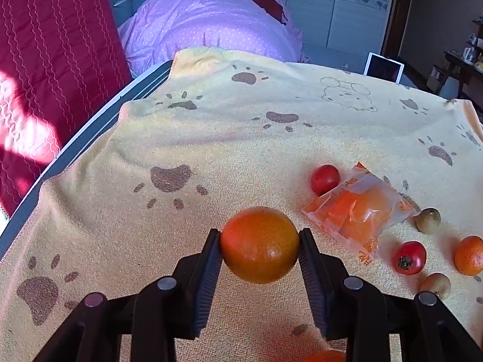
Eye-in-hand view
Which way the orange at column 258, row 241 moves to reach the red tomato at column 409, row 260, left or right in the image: right.
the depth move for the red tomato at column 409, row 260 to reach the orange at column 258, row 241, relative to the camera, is closer
